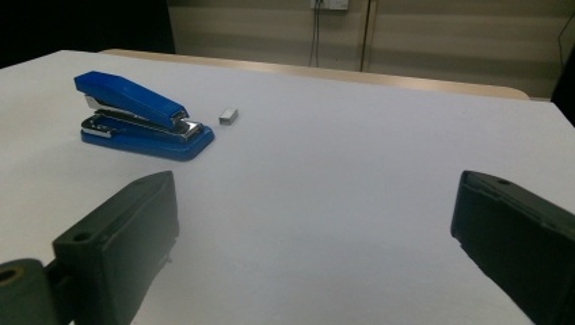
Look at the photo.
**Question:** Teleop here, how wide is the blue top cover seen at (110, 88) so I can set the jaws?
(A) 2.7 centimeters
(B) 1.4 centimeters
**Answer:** A

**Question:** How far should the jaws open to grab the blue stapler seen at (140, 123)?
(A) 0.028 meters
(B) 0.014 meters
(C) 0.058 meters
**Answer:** C

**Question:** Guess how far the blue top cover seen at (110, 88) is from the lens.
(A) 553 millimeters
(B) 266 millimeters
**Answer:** B

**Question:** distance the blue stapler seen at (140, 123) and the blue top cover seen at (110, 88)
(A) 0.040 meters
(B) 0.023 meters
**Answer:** A

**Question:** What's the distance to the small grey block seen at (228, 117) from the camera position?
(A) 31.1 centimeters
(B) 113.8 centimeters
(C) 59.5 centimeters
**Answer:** A

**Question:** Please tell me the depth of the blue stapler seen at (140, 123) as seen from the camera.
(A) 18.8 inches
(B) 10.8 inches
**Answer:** B

